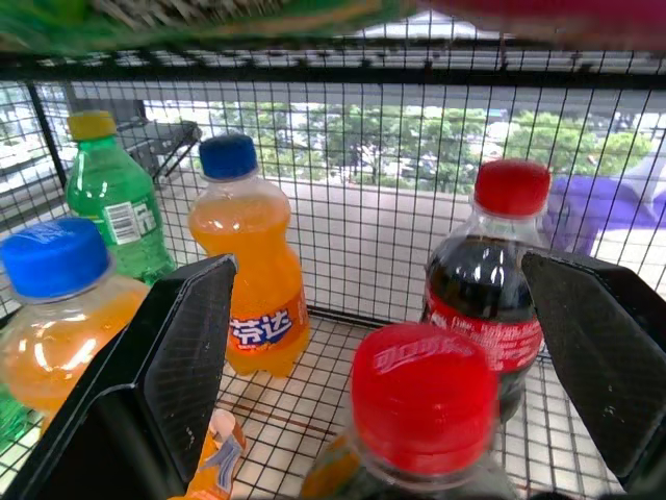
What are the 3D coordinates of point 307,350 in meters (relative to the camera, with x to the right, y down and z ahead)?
(-0.015, 0.077, 0.310)

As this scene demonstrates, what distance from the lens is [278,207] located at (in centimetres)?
26.0

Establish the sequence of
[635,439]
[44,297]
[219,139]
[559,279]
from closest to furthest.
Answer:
[635,439] → [559,279] → [44,297] → [219,139]

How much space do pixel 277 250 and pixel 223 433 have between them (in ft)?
0.38

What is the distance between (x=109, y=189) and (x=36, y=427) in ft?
0.54

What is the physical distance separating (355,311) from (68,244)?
10.62 inches

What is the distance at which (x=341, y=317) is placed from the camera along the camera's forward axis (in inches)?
13.40

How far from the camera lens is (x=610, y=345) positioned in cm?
7.1

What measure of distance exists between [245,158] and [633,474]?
8.33 inches

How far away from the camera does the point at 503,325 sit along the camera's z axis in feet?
0.65

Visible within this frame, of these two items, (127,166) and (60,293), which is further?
(127,166)

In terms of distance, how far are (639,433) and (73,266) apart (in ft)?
0.51

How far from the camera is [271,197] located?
0.838 ft

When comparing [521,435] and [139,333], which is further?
[521,435]

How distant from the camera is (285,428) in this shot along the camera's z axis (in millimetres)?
258

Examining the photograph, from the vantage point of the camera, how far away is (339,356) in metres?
0.30

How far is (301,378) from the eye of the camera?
0.29 meters

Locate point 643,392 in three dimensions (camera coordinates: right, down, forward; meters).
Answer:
(0.050, 0.023, 0.064)

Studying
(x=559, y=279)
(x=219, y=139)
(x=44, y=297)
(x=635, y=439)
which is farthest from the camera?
(x=219, y=139)

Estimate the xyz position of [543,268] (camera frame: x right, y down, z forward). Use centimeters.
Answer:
(5.1, 0.5, 9.5)

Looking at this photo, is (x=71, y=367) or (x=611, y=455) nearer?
(x=611, y=455)

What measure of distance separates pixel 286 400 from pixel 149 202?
7.22 inches

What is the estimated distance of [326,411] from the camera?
0.875 feet
